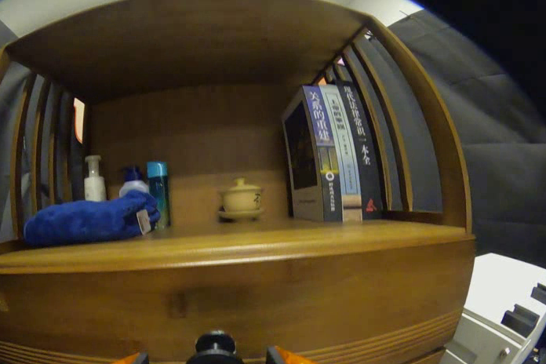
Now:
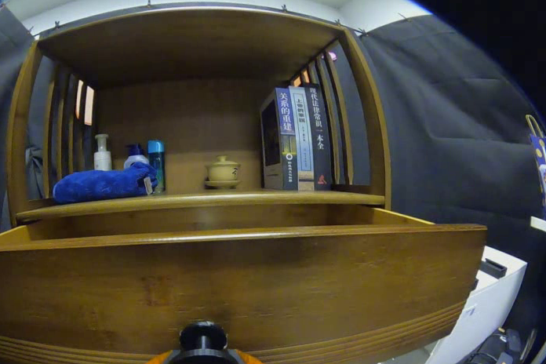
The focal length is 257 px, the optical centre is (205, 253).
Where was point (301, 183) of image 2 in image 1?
[346, 212]
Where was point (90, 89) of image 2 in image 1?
[79, 103]
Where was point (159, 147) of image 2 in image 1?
[161, 170]
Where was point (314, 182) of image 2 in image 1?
[362, 209]
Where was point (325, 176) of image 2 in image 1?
[374, 201]
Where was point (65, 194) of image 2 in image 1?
[36, 234]
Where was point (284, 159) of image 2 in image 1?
[323, 180]
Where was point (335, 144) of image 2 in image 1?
[384, 157]
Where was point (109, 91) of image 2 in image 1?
[102, 105]
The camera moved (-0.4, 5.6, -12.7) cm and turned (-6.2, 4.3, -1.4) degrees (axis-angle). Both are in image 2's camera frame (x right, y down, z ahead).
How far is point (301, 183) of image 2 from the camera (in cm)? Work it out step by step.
Match in image 1: (346, 212)
Lens distortion: too large to triangulate
Estimated depth ≈ 46.8 cm
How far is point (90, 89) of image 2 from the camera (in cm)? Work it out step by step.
Match in image 1: (79, 103)
Lens distortion: too large to triangulate
Estimated depth ≈ 52.9 cm
